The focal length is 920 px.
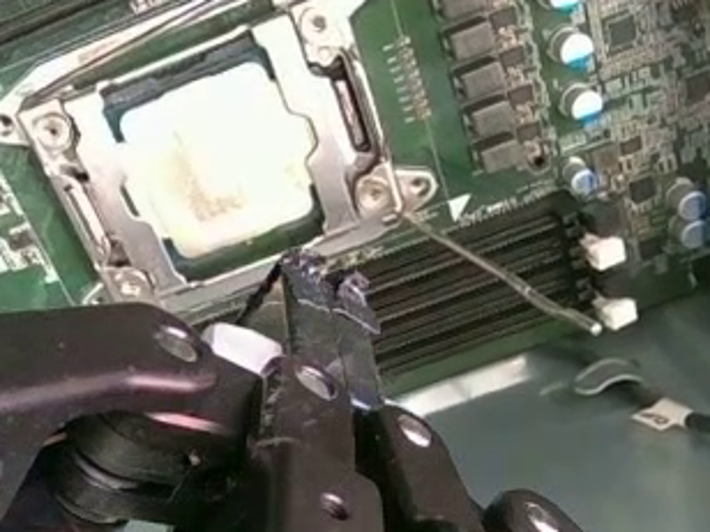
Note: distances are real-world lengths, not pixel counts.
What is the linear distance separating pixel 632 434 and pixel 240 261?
11.3cm

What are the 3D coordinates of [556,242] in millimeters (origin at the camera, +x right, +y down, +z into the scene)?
(55, -6, 263)

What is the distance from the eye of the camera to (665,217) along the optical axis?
0.27 meters

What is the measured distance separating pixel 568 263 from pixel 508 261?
1.7 centimetres

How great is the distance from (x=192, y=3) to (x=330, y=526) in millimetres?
164

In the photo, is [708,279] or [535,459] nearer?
[535,459]

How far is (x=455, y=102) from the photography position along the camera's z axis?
0.24 m

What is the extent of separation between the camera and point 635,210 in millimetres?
267

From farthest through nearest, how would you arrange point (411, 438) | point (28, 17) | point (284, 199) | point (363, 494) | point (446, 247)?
point (446, 247) > point (284, 199) > point (28, 17) > point (411, 438) > point (363, 494)

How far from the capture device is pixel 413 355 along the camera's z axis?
27.5 centimetres

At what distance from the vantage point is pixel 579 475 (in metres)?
0.24

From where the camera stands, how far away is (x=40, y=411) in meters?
0.09

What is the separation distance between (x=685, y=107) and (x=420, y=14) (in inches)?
2.99

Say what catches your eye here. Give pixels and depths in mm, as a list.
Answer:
- thin metal rod (503,272): 267 mm

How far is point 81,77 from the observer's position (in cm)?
22.2

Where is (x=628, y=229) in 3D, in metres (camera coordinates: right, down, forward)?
(0.075, -0.010, 0.269)

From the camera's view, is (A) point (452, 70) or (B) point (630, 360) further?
(B) point (630, 360)

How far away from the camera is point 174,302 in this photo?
0.25 m
